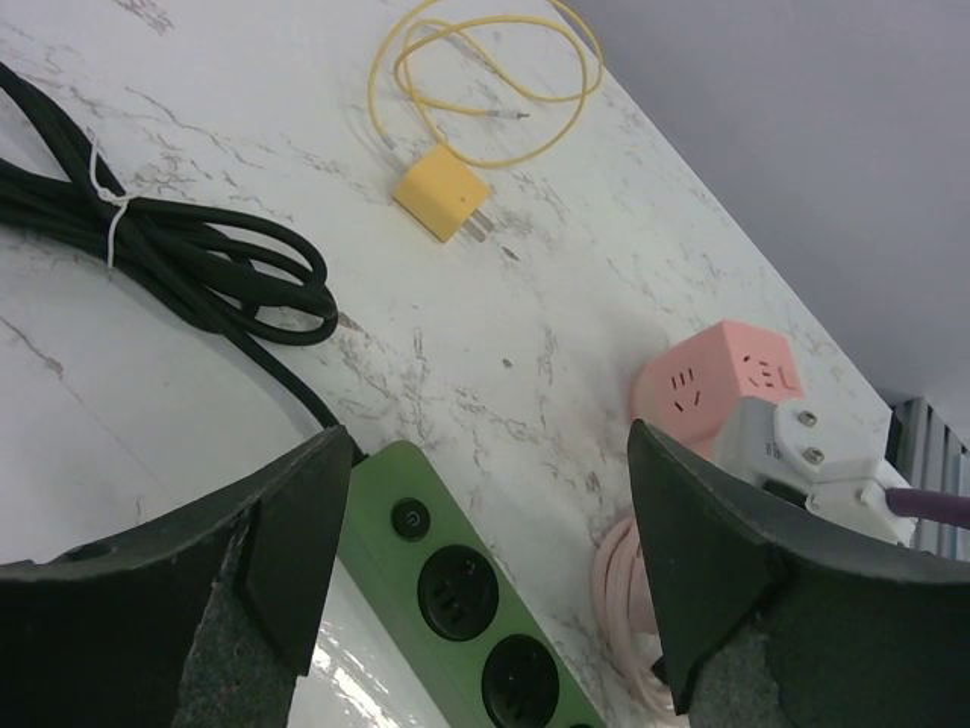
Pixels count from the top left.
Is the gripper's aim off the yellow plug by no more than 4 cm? no
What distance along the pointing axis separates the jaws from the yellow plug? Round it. about 21 cm
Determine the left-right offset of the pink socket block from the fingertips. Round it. right 11 cm
